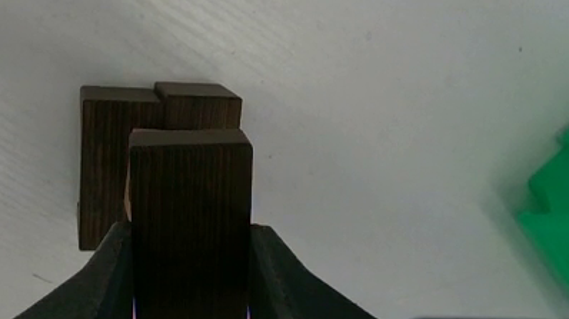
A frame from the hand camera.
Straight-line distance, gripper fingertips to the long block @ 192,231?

1.9 cm

